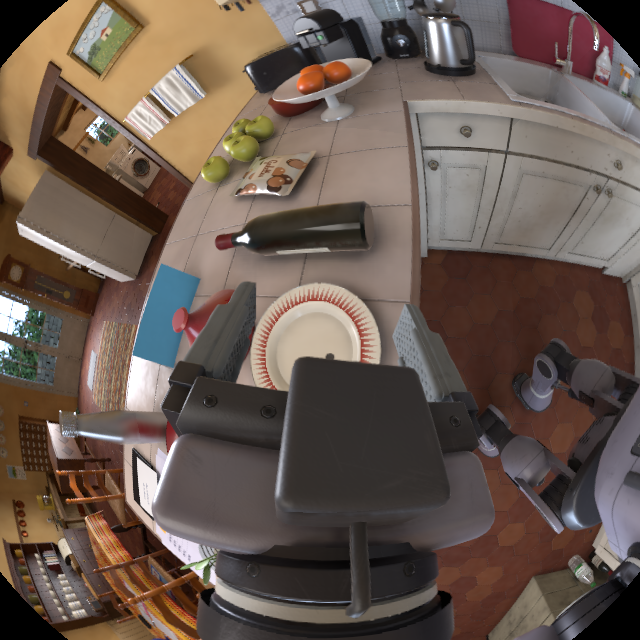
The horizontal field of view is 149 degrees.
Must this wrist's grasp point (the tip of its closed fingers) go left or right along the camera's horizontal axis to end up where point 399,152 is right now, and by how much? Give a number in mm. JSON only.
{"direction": "right", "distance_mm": 153}

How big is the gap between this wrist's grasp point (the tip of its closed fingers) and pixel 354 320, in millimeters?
171

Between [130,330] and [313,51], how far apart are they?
10.051 feet

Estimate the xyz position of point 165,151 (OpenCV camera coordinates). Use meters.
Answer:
(-1.171, -1.277, 1.289)

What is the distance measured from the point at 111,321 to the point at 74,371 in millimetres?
1997

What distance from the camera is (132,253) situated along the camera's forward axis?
7.862 ft

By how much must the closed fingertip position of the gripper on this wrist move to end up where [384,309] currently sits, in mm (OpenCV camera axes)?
(83, -8, 171)

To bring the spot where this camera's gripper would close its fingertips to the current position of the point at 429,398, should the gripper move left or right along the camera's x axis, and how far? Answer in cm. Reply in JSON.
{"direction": "right", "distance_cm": 4.5}

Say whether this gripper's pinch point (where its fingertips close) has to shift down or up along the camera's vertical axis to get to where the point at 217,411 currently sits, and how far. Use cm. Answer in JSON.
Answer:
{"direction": "down", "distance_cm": 3.2}

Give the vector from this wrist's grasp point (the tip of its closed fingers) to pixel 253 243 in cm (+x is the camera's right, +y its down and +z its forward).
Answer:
(-11.5, -12.0, 22.3)

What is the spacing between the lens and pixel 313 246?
13.81 inches

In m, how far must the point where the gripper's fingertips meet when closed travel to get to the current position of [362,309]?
0.171

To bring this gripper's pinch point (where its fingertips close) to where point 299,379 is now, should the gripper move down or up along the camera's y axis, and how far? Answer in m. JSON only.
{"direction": "down", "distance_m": 0.019}

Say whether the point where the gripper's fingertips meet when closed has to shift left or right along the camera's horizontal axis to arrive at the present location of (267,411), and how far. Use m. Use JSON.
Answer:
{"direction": "left", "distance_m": 0.021}

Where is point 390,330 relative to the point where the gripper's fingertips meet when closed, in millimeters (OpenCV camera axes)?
(88, 20, 160)

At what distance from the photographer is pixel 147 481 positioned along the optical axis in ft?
1.375

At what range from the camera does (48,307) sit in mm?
2446

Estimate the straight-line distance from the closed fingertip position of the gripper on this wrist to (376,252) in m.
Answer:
0.234

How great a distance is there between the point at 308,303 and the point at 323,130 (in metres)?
0.487

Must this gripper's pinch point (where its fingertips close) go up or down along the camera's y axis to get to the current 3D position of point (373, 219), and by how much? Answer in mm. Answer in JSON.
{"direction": "up", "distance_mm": 149}
